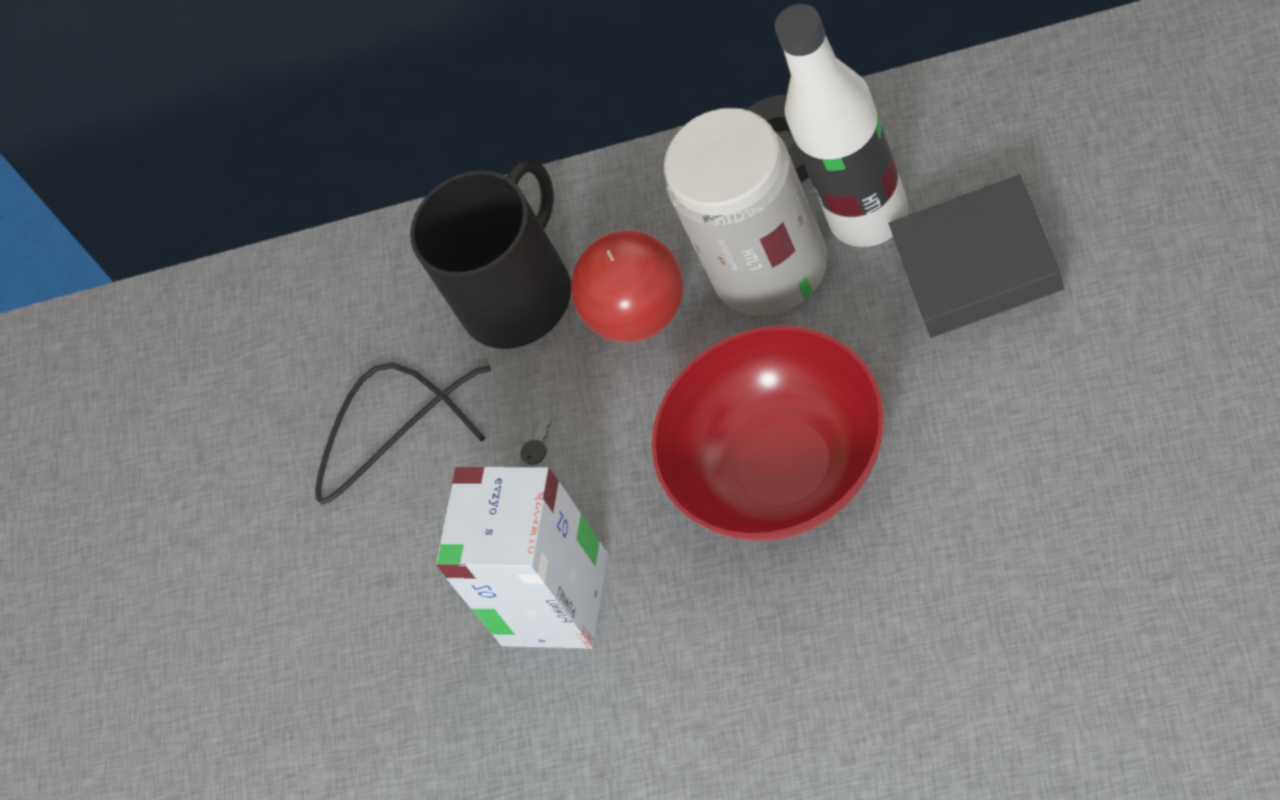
distance from camera to the mug at (479,236) (metres): 1.89
measured depth of the jar at (745,211) (metres): 1.72
viewer distance to the box at (523,556) (metres): 1.63
measured depth of the spot at pixel (605,590) (metres): 1.76
the spot at pixel (726,427) or the spot at pixel (444,133) in front: spot at pixel (726,427)
